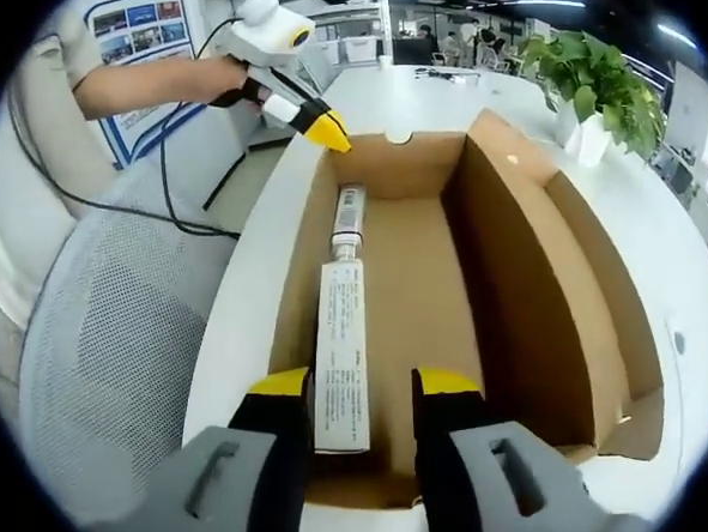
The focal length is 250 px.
If you measured from the camera, would the white soft tube near (350, 212) or the open brown shoe box near (540, 253) be closer?
Answer:
open brown shoe box
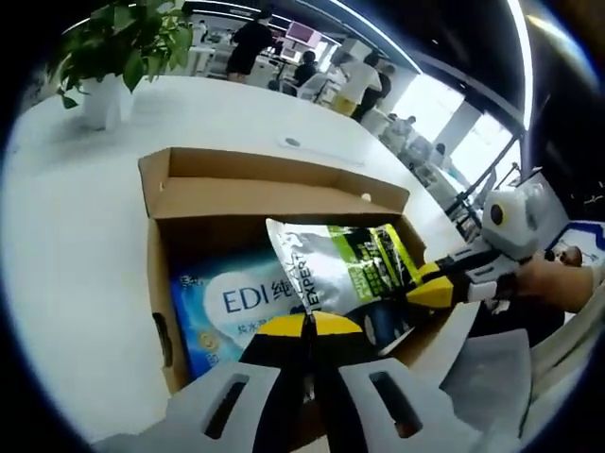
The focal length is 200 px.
If you measured from the camera, would the spot at pixel (297, 74) or the spot at pixel (406, 75) be closer?
Answer:
spot at pixel (297, 74)
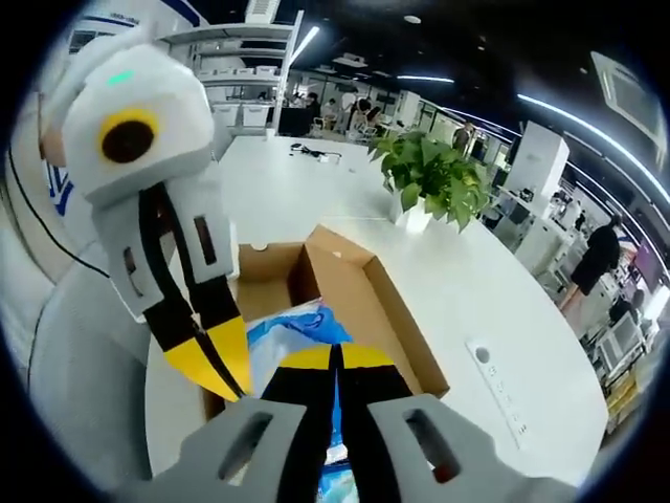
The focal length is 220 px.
If you measured from the camera, would the spot at pixel (349, 314) or the blue pack near (304, 333) be closer?
Answer:
blue pack near (304, 333)
